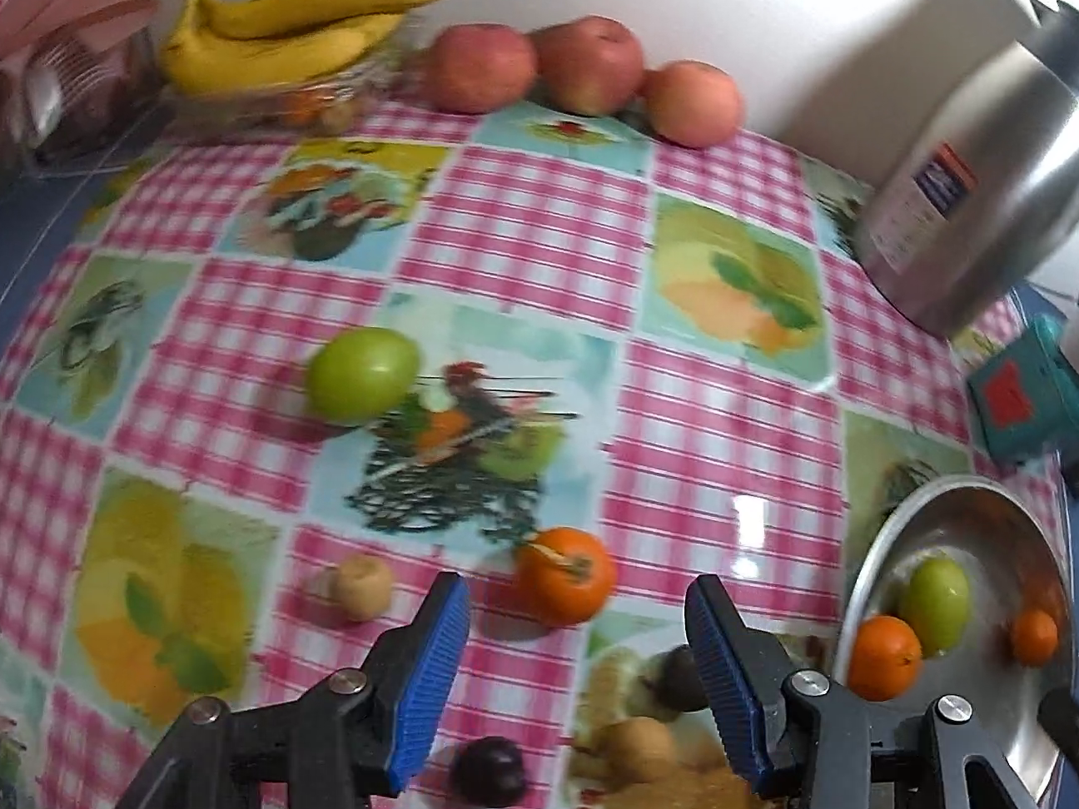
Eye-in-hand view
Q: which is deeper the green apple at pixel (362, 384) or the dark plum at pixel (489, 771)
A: The green apple.
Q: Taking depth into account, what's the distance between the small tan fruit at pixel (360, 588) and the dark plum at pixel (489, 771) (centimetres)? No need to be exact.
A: 8 cm.
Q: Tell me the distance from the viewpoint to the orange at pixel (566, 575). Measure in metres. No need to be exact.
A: 0.17 m.
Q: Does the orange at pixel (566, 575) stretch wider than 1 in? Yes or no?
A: Yes.
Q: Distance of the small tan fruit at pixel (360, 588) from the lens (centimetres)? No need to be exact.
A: 17 cm.
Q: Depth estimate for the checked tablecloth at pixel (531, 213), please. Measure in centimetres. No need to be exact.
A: 27 cm.
